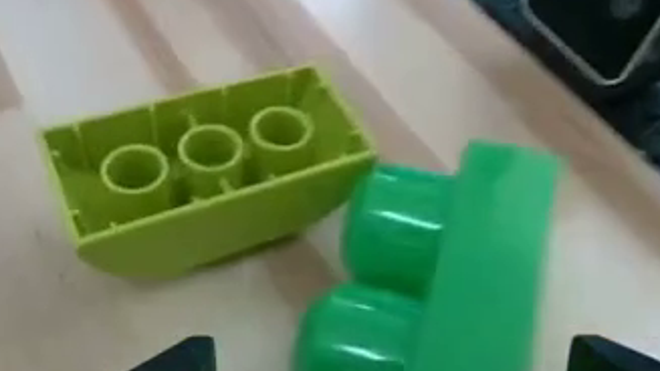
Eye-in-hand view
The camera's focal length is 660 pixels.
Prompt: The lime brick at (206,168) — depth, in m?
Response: 0.131

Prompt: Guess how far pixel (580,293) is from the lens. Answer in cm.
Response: 15.1

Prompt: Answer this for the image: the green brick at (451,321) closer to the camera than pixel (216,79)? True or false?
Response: true

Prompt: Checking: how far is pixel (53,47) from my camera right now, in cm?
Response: 18.8

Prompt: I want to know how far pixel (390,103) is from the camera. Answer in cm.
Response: 18.8

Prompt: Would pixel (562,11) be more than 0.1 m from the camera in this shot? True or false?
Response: true

